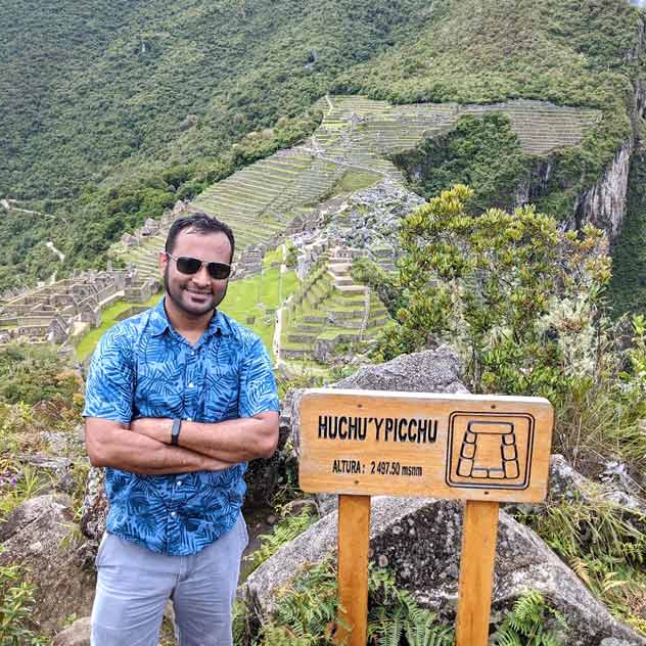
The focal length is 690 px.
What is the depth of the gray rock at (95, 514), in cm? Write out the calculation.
Edge pixels: (99, 468), (87, 562)
Real size ≈ 40.9 cm
Apparent size = √((99 − 87)² + (562 − 468)²) = 95 px
Depth = focal length × real size / apparent size = 690 × 40.9 / 95 = 297.1 cm
